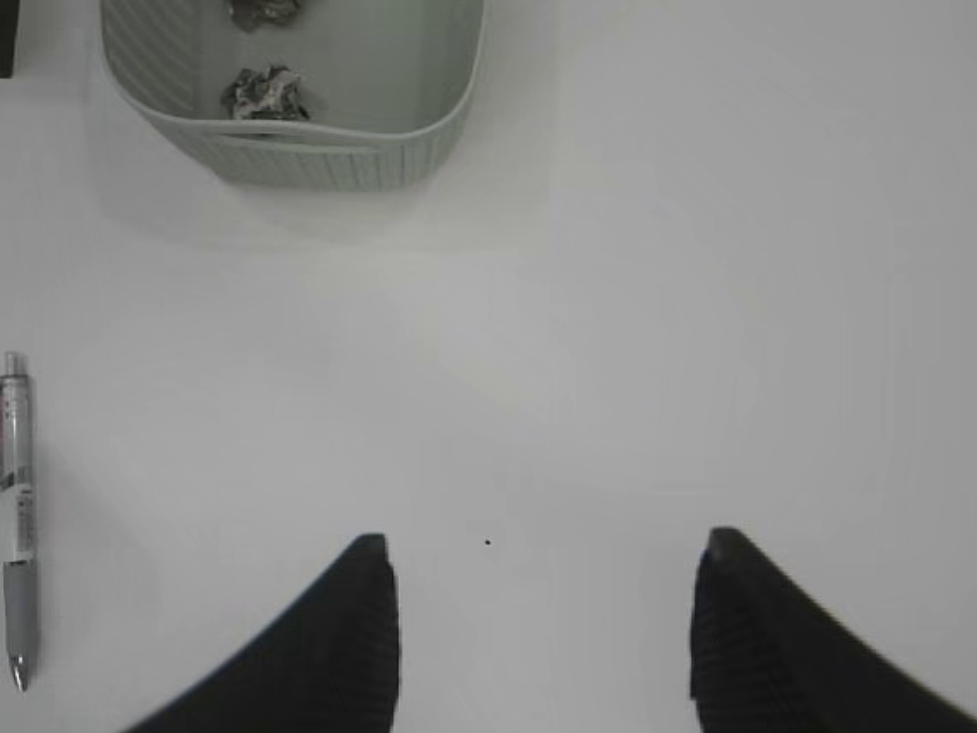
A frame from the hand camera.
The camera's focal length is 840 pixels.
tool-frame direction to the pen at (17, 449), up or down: down
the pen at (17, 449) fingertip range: 0.355 meters
